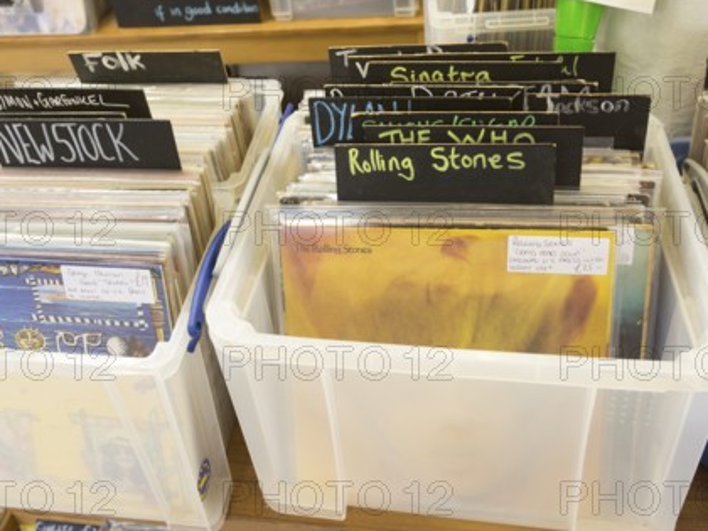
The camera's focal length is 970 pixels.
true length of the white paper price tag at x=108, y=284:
0.092 m.
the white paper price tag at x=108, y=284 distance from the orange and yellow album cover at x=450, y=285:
0.339 m.
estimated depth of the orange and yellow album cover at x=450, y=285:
0.974 m.
